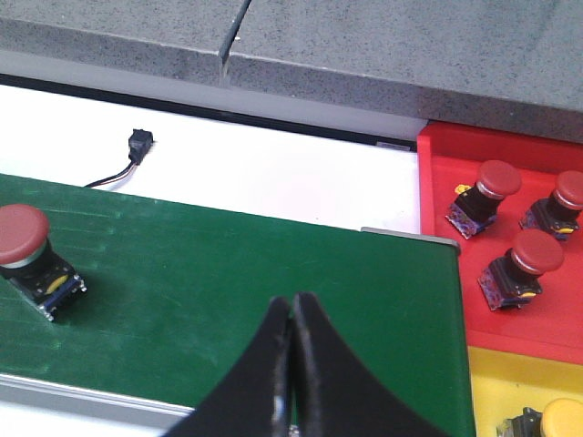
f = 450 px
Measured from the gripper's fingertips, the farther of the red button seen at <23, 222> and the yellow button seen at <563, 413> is the yellow button.
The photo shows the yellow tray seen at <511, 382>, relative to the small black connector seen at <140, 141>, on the right.
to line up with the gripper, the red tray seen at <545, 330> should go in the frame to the left.
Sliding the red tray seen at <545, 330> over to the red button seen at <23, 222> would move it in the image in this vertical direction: up.
